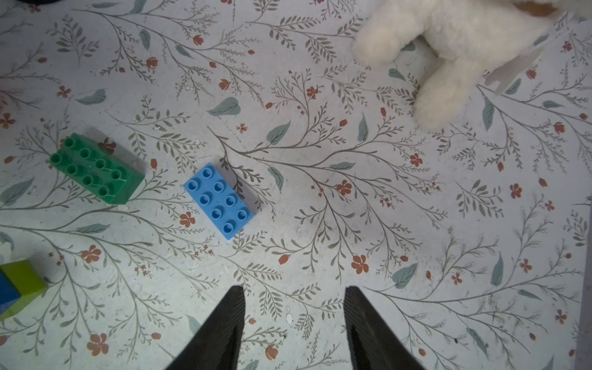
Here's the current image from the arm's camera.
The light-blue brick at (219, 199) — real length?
~2.5 inches

